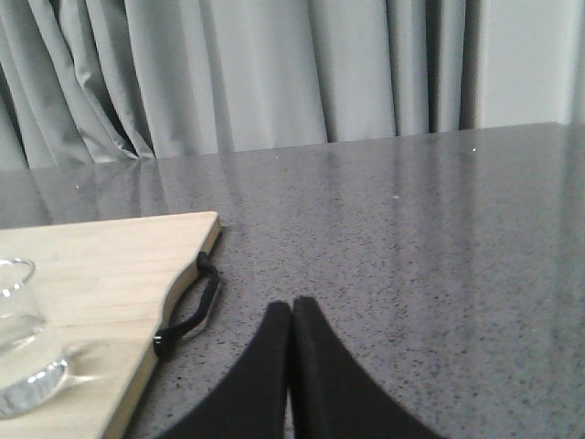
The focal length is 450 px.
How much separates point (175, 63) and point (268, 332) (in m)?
0.705

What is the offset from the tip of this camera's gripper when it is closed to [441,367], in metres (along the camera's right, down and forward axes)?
(0.076, 0.050, 0.118)

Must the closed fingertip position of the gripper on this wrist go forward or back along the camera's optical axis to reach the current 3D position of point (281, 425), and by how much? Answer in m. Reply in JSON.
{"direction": "back", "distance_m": 0.052}

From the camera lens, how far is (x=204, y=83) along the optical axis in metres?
0.737

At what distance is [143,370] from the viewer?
0.243 m

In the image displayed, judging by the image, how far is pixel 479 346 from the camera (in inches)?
9.71

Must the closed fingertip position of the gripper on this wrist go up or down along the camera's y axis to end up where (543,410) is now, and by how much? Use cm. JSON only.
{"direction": "down", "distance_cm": 5.8}

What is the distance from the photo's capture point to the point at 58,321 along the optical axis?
285 millimetres

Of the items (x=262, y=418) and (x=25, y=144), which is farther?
(x=25, y=144)

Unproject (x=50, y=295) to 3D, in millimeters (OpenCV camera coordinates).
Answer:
(-173, 60, 318)

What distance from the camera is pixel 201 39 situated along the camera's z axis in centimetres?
71.5

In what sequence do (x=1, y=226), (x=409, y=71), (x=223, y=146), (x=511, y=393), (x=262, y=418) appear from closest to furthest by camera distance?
(x=262, y=418) → (x=511, y=393) → (x=1, y=226) → (x=409, y=71) → (x=223, y=146)

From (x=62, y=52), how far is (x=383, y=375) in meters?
0.690

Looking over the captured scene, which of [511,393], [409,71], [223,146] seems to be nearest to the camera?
[511,393]

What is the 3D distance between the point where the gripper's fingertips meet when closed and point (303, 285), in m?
0.210

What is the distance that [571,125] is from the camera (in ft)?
2.157

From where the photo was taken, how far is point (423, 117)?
720 millimetres

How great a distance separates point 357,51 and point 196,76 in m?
0.262

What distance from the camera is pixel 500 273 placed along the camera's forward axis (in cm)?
31.1

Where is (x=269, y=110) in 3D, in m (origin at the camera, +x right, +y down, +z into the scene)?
(-0.043, -0.161, 0.722)

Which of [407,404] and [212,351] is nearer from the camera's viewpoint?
[407,404]

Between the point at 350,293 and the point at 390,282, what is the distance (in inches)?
1.22

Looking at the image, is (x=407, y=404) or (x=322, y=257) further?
(x=322, y=257)

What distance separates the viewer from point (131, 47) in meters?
0.708

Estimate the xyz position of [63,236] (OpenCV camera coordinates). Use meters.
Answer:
(-0.219, 0.025, 0.424)

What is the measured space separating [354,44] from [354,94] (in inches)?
2.94

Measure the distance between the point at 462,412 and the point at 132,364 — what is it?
16.6 centimetres
